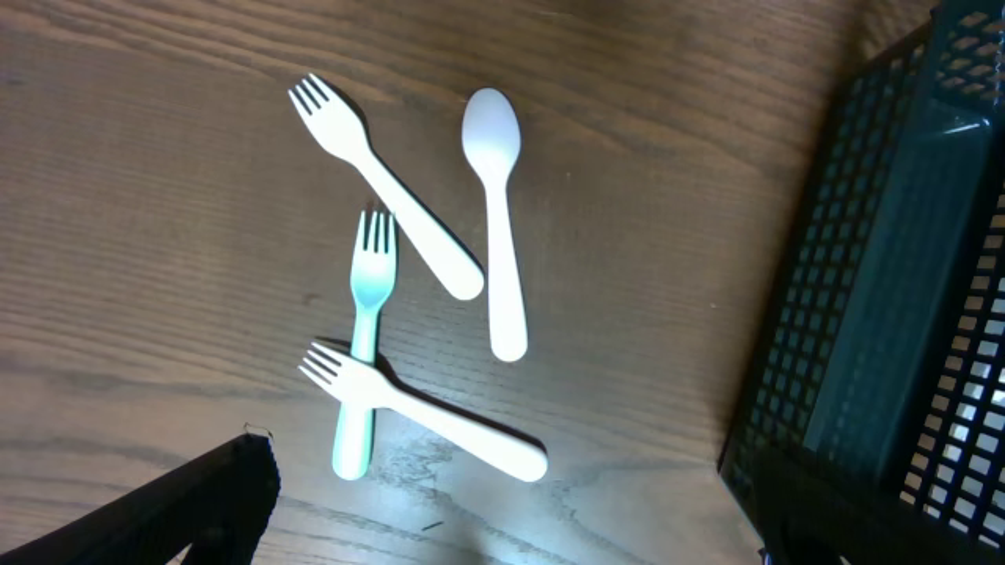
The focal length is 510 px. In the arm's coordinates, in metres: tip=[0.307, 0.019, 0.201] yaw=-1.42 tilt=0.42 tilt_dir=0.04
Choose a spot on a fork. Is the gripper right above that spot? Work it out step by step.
Fork: at (333, 123)
Spot straight below the gripper: (485, 325)
Offset right in the image ~ -0.088 m
Offset up in the image ~ 0.117 m
Image right, in the arm's axes = (cos(yaw), sin(yaw)) = (cos(-1.42), sin(-1.42)) = (0.150, -0.989)
Image up, in the arm's axes = (-sin(yaw), cos(yaw)) = (0.989, 0.150)
Move = offset right * image right + offset up * image up = -0.088 * (0.150, -0.989) + 0.117 * (0.989, 0.150) = (0.103, 0.105) m
Target = tip + move = (0.307, 0.019) + (0.103, 0.105) = (0.410, 0.124) m
Distance to move = sqrt(0.103**2 + 0.105**2) = 0.147 m
Lined up (within 0.02 m)? 0.147 >= 0.02, so no
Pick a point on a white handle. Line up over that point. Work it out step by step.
White handle: at (448, 259)
Spot straight below the gripper: (485, 325)
Offset right in the image ~ -0.022 m
Offset up in the image ~ 0.040 m
Image right, in the arm's axes = (cos(yaw), sin(yaw)) = (cos(-1.42), sin(-1.42)) = (0.150, -0.989)
Image up, in the arm's axes = (-sin(yaw), cos(yaw)) = (0.989, 0.150)
Move = offset right * image right + offset up * image up = -0.022 * (0.150, -0.989) + 0.040 * (0.989, 0.150) = (0.036, 0.028) m
Target = tip + move = (0.307, 0.019) + (0.036, 0.028) = (0.343, 0.047) m
Distance to move = sqrt(0.036**2 + 0.028**2) = 0.046 m
Lined up before moving (within 0.02 m)? 0.046 >= 0.02, so no
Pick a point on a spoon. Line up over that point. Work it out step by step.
Spoon: at (490, 131)
Spot straight below the gripper: (485, 325)
Offset right in the image ~ 0.001 m
Offset up in the image ~ 0.115 m
Image right, in the arm's axes = (cos(yaw), sin(yaw)) = (cos(-1.42), sin(-1.42)) = (0.150, -0.989)
Image up, in the arm's axes = (-sin(yaw), cos(yaw)) = (0.989, 0.150)
Move = offset right * image right + offset up * image up = 0.001 * (0.150, -0.989) + 0.115 * (0.989, 0.150) = (0.114, 0.016) m
Target = tip + move = (0.307, 0.019) + (0.114, 0.016) = (0.421, 0.035) m
Distance to move = sqrt(0.114**2 + 0.016**2) = 0.115 m
Lined up before moving (within 0.02 m)? 0.115 >= 0.02, so no
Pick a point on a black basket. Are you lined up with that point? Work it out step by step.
Black basket: at (873, 386)
Spot straight below the gripper: (485, 325)
Offset right in the image ~ 0.242 m
Offset up in the image ~ -0.036 m
Image right, in the arm's axes = (cos(yaw), sin(yaw)) = (cos(-1.42), sin(-1.42)) = (0.150, -0.989)
Image up, in the arm's axes = (-sin(yaw), cos(yaw)) = (0.989, 0.150)
Move = offset right * image right + offset up * image up = 0.242 * (0.150, -0.989) + (-0.036) * (0.989, 0.150) = (0.001, -0.245) m
Target = tip + move = (0.307, 0.019) + (0.001, -0.245) = (0.308, -0.226) m
Distance to move = sqrt(0.001**2 + (-0.245)**2) = 0.245 m
Lined up (within 0.02 m)? 0.245 >= 0.02, so no
